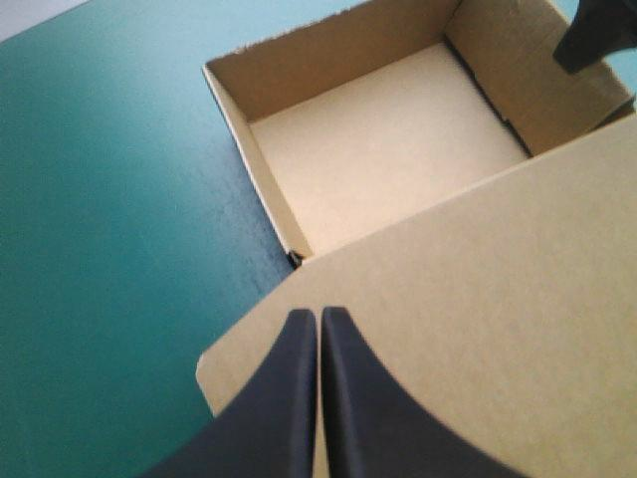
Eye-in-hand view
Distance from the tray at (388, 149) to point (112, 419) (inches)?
roughly 13.4 inches
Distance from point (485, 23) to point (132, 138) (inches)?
roughly 14.2 inches
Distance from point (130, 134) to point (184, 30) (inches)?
roughly 5.6 inches
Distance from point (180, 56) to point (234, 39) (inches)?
roughly 2.5 inches
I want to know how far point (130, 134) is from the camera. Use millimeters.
518 millimeters.
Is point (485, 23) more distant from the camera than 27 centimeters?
Yes
